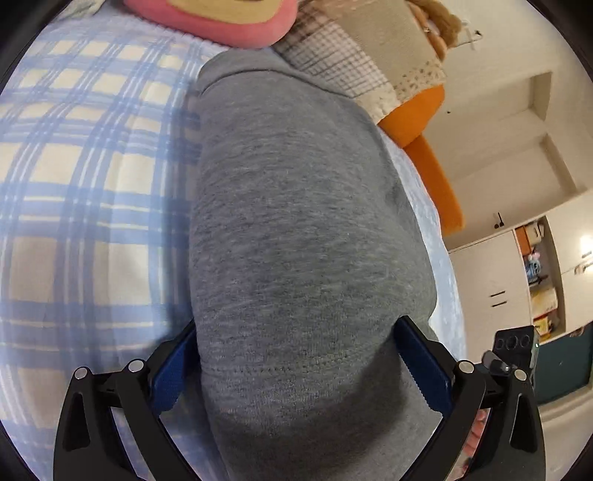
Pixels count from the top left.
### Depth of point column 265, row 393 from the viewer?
approx. 6.7 cm

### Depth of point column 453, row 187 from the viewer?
approx. 192.4 cm

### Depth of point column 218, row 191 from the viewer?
approx. 8.8 cm

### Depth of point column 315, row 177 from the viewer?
approx. 9.6 cm

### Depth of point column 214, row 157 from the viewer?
approx. 9.3 cm

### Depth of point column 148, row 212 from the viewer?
approx. 9.6 cm

